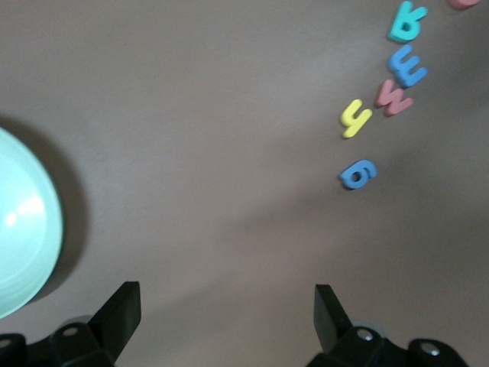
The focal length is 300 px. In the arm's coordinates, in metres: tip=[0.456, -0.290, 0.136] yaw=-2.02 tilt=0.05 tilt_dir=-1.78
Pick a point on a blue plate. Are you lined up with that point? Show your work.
Blue plate: at (31, 217)
Spot straight below the gripper: (230, 236)
Offset right in the image: about -0.194 m
Offset up in the image: about 0.027 m
Image right, in the arm's axes = (cos(yaw), sin(yaw)) = (cos(-2.02), sin(-2.02)) = (-0.434, -0.901)
Image up, in the arm's axes = (-sin(yaw), cos(yaw)) = (0.901, -0.434)
Move = offset right * image right + offset up * image up = -0.194 * (-0.434, -0.901) + 0.027 * (0.901, -0.434) = (0.109, 0.163) m
Target = tip + move = (0.456, -0.290) + (0.109, 0.163) = (0.565, -0.127) m
Distance to move = sqrt(0.109^2 + 0.163^2) = 0.196 m
Lined up (within 0.02 m)? 0.196 >= 0.02, so no
